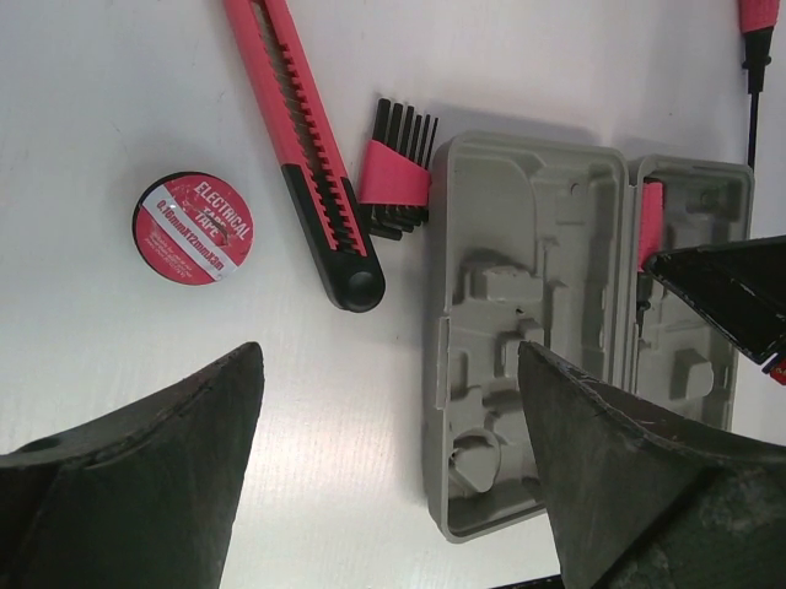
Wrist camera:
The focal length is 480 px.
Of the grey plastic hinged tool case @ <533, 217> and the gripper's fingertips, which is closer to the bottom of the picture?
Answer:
The gripper's fingertips.
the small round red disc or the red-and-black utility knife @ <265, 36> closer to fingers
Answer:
The small round red disc.
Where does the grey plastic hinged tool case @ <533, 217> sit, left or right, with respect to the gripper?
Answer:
Right.
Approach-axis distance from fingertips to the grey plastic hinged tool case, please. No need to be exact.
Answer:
Roughly 12 centimeters.
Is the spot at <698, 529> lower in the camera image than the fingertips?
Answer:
Yes.
